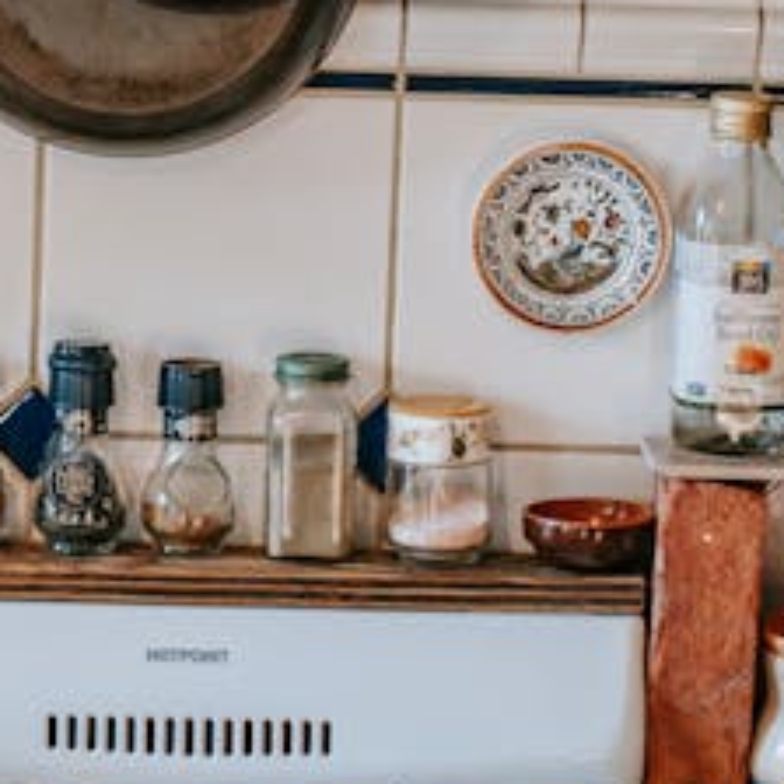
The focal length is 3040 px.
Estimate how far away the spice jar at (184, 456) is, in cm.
220.7
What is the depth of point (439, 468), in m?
2.19
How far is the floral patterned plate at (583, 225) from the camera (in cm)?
224.6
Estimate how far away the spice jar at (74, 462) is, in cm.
219.5
